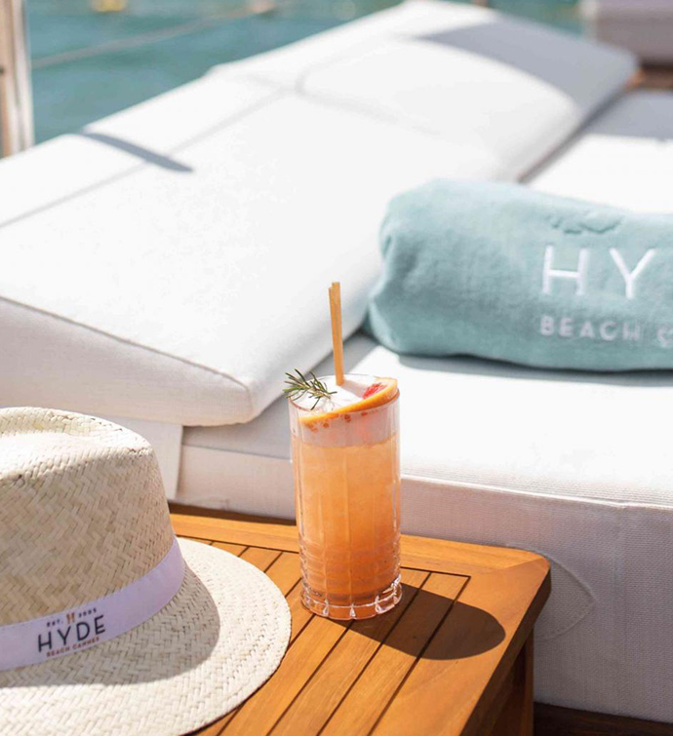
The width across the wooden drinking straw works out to 0.005 m.
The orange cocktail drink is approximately 0.065 m in width.
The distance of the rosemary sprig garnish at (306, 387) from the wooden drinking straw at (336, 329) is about 0.041 m.
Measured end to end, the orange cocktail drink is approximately 0.153 m.
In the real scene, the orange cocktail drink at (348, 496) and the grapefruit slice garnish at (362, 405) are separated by 0.063 m, point to point.
